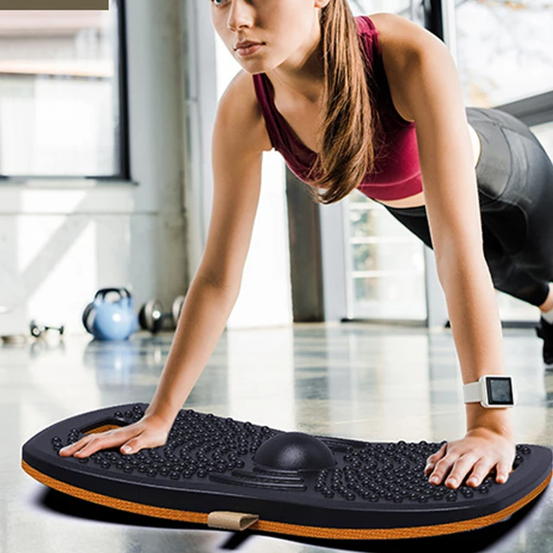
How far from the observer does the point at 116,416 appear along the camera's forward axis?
4.23 feet

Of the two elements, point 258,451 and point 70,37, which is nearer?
point 258,451

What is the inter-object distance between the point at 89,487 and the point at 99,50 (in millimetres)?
4565

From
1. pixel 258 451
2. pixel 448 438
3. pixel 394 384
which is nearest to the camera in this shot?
pixel 258 451

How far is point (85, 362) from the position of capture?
2955 millimetres

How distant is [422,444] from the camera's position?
1.10 metres

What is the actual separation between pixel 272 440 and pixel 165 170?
4.31m

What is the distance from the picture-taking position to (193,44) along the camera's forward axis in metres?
4.95

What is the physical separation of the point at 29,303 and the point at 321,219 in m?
1.89

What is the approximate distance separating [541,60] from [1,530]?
3224 mm

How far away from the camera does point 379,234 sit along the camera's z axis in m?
4.59

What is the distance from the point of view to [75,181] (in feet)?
16.1

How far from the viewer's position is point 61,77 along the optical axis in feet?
16.4

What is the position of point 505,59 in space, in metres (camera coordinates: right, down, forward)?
(1.06, -1.01, 3.63)

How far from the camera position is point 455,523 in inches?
31.2

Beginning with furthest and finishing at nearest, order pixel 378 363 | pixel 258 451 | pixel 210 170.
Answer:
1. pixel 210 170
2. pixel 378 363
3. pixel 258 451

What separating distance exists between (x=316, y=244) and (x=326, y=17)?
3970mm

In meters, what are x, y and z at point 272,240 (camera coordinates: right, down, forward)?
(-0.02, -0.23, 4.95)

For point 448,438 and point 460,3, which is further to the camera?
point 460,3

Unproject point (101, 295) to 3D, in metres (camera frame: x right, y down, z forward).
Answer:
(-0.95, 0.10, 4.24)

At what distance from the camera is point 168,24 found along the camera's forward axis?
5199 mm

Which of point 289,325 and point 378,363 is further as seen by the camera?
point 289,325

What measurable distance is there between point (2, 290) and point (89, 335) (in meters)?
0.60
